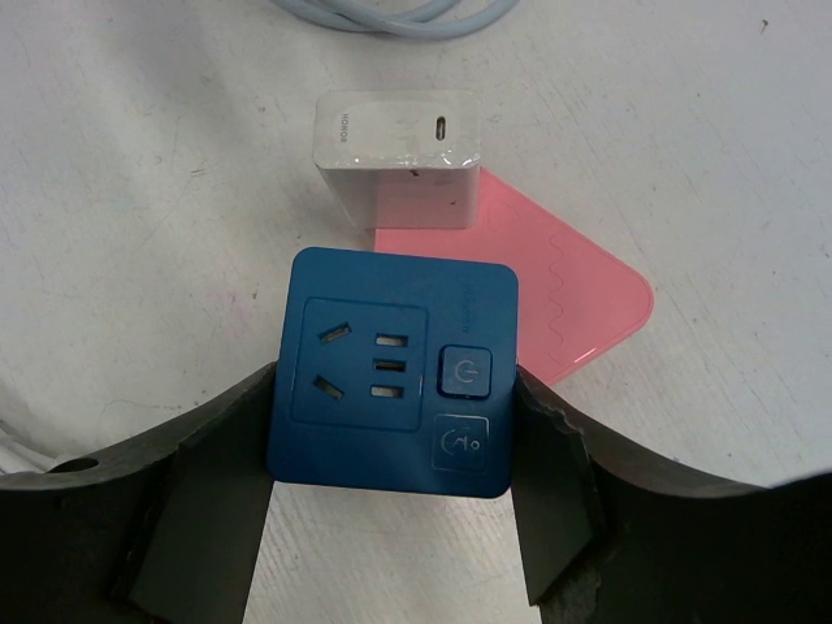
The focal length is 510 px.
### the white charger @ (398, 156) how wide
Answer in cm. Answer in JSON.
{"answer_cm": 5.4}

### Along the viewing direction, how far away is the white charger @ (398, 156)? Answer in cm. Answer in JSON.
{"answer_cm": 16.3}

